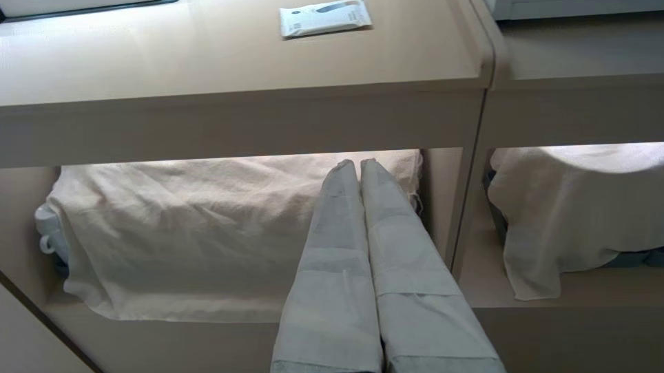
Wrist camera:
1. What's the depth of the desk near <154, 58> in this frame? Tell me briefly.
Along the camera's viewing axis, the desk near <154, 58> is 591 mm out.
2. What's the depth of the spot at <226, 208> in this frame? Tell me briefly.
Along the camera's viewing axis, the spot at <226, 208> is 829 mm out.
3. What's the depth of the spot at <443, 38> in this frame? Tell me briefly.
Along the camera's viewing axis, the spot at <443, 38> is 562 mm out.
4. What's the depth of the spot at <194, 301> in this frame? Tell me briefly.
Along the camera's viewing axis, the spot at <194, 301> is 872 mm out.
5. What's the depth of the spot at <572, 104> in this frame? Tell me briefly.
Along the camera's viewing axis, the spot at <572, 104> is 513 mm out.
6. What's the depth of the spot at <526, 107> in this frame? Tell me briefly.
Along the camera's viewing axis, the spot at <526, 107> is 520 mm out.
